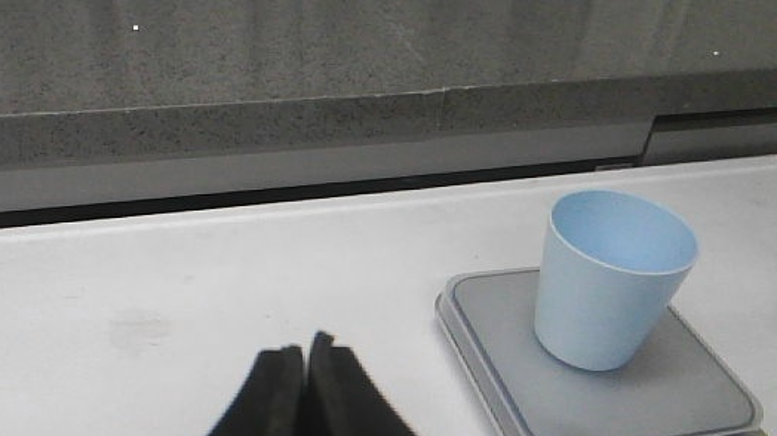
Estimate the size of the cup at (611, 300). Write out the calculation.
True size ≈ 10.0 cm
Opposite edges: (599, 370), (630, 194)
Apparent size = sqrt((630 - 599)^2 + (370 - 194)^2) = 179 px
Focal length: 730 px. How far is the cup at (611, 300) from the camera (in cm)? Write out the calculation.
Depth = focal length * true size / apparent size = 730 * 10.0 / 179 = 40.8 cm
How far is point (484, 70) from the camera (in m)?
0.606
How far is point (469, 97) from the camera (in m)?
0.585
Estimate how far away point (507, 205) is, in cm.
62.0
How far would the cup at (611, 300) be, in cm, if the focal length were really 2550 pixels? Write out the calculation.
Depth = focal length * true size / apparent size = 2550 * 10.0 / 179 = 142.5 cm
